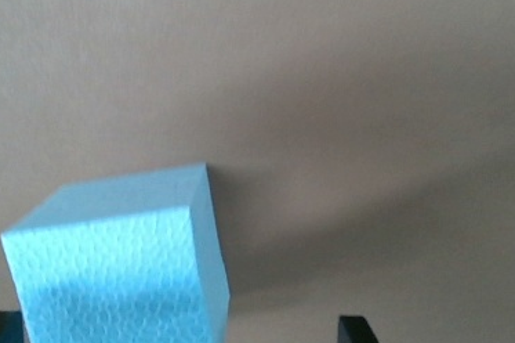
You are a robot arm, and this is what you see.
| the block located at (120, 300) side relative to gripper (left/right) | Left. |
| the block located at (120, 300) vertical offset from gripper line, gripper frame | 1.1 centimeters up. |
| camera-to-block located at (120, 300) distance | 15.6 centimeters. |
